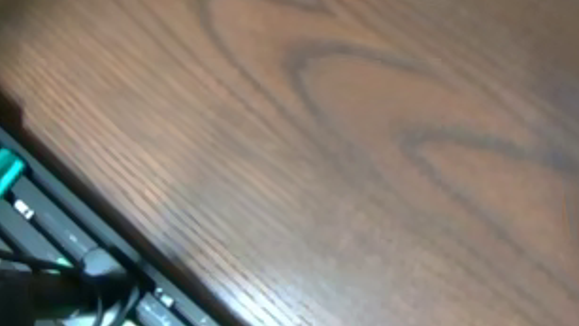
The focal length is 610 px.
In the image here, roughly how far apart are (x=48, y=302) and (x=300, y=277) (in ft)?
0.480

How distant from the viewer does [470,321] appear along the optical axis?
1.209ft

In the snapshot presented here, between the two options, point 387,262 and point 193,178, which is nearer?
point 387,262

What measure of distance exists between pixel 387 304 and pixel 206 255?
0.120m

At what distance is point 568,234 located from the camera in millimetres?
366

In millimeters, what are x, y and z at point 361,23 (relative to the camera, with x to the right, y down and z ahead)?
(51, -98, 422)

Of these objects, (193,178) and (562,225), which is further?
(193,178)

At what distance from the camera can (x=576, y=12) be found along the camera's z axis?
1.287 feet

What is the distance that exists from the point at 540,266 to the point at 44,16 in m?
0.402

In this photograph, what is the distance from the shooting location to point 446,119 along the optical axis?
39.6 cm

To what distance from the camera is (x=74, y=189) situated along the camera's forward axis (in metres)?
0.441

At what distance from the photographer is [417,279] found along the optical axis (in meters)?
0.380

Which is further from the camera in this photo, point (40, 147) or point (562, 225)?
point (40, 147)

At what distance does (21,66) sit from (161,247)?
186mm

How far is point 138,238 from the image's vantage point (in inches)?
16.66

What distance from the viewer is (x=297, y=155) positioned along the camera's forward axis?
412 mm

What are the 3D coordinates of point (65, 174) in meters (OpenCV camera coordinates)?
(-0.159, 0.007, 0.445)

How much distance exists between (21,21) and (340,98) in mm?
264

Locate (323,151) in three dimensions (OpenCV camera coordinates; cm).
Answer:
(2.3, -0.8, 40.9)

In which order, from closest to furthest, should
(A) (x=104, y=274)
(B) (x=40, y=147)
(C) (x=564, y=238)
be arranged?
(C) (x=564, y=238), (A) (x=104, y=274), (B) (x=40, y=147)

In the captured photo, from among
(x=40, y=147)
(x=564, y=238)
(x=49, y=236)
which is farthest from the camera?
(x=40, y=147)

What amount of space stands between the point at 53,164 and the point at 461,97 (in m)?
0.290

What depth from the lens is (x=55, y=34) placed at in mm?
472
